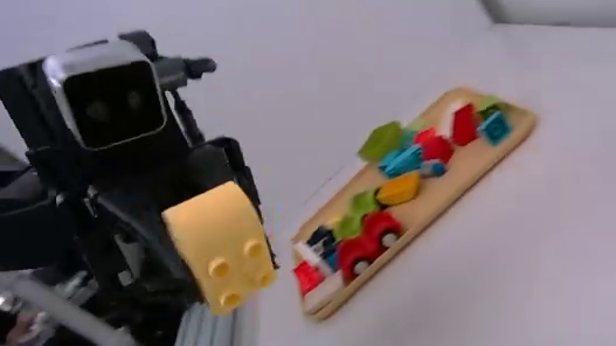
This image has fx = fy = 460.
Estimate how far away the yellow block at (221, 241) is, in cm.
19.5
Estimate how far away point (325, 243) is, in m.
0.648
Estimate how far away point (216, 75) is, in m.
0.751
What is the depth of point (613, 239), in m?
0.362
